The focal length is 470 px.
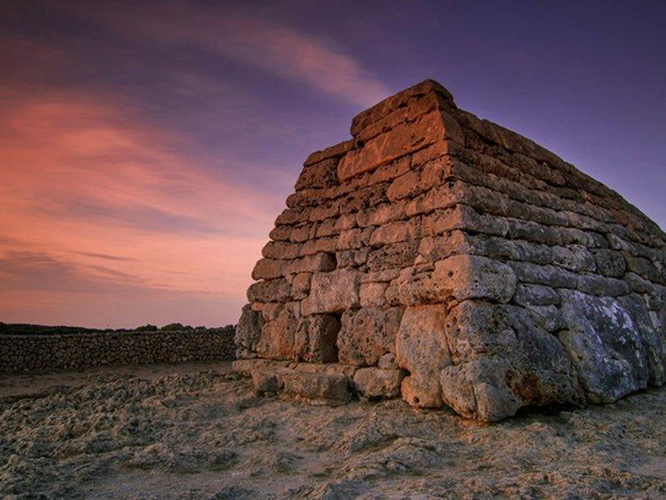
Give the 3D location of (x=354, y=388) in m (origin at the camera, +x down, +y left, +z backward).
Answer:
(1.50, -0.24, -5.12)

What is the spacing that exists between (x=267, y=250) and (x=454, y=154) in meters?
3.30

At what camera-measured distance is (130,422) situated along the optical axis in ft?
14.5

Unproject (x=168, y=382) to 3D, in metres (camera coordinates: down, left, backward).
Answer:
(1.74, 2.14, -6.31)

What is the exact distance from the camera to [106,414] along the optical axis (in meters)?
4.69

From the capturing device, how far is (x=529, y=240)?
17.2 ft

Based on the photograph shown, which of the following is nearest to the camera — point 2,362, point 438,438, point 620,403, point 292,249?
point 438,438

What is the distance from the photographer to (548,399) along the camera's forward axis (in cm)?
419

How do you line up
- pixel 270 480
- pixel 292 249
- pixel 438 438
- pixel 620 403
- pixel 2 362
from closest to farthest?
pixel 270 480 < pixel 438 438 < pixel 620 403 < pixel 292 249 < pixel 2 362

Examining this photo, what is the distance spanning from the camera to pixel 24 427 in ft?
15.1

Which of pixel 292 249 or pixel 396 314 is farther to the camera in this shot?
pixel 292 249

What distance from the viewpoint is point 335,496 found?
2635 millimetres

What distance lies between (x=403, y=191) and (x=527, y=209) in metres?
1.48

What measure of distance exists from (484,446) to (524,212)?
9.65ft

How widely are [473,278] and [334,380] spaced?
74.1 inches

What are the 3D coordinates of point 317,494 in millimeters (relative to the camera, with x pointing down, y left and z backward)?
(1369, 81, -2657)

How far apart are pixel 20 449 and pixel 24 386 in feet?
34.6

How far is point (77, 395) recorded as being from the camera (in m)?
5.84

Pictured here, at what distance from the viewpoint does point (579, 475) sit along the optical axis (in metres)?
2.73

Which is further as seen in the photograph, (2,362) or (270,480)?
(2,362)

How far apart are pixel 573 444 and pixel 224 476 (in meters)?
2.53

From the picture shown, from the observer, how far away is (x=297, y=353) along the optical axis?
607cm
